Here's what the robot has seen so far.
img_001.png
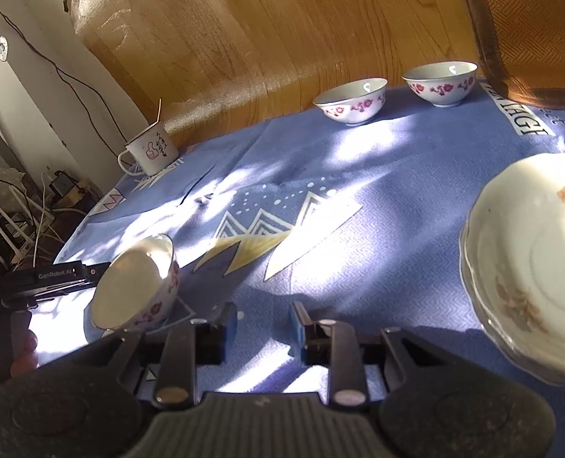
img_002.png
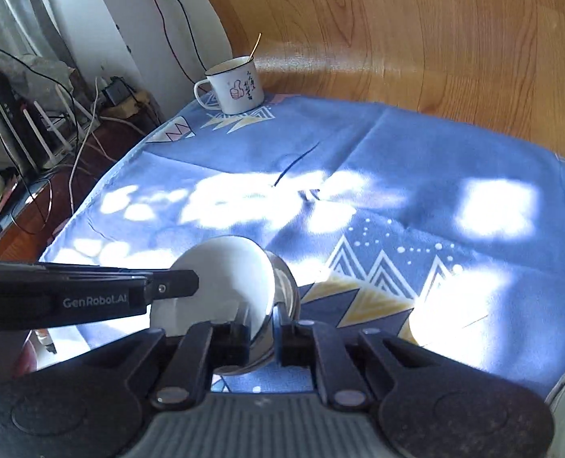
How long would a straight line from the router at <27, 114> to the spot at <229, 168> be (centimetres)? About 52.8 cm, straight-line.
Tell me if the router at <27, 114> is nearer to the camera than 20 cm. No.
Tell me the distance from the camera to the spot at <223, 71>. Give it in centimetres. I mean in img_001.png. 51.4 cm, roughly.
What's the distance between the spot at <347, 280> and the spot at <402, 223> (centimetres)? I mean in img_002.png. roughly 7.4 cm
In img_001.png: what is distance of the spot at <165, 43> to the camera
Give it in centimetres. Somewhere near 48.6 cm.
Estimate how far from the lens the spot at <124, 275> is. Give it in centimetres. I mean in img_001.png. Maybe 20.1 cm.
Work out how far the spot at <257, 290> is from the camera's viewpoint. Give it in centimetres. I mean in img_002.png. Looks like 15.7 cm.
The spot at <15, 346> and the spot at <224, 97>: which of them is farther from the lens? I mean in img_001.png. The spot at <224, 97> is deeper.
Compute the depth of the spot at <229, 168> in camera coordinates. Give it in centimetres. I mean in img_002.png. Approximately 37.6 cm.
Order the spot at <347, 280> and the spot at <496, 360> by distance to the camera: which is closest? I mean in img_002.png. The spot at <496, 360>.
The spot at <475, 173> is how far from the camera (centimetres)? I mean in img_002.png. 27.0 cm, roughly.
